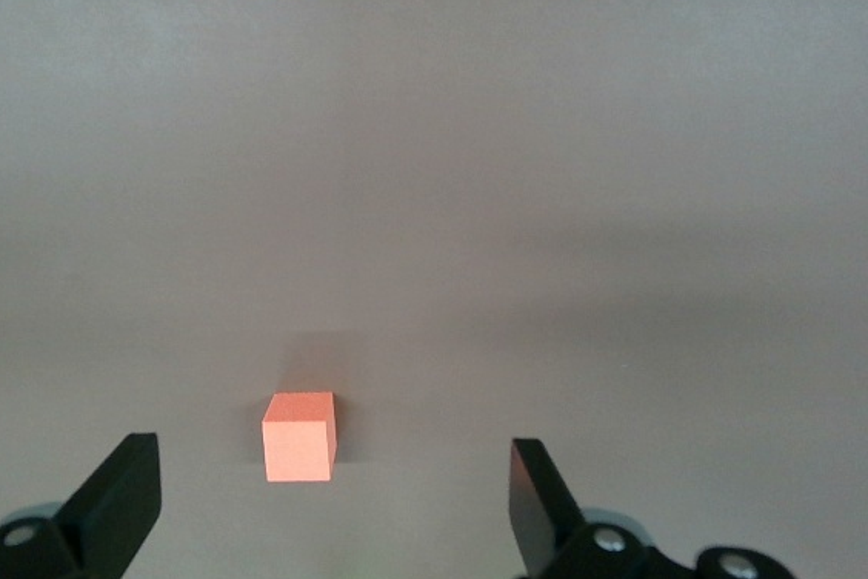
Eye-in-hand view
- From this vantage point, how far off is the orange block at (297, 436)?
[A] 54.9 cm
[B] 111.6 cm
- A
- Does the orange block at (297, 436) lie on the left-hand or right-hand side of the gripper?
[A] left
[B] right
- A
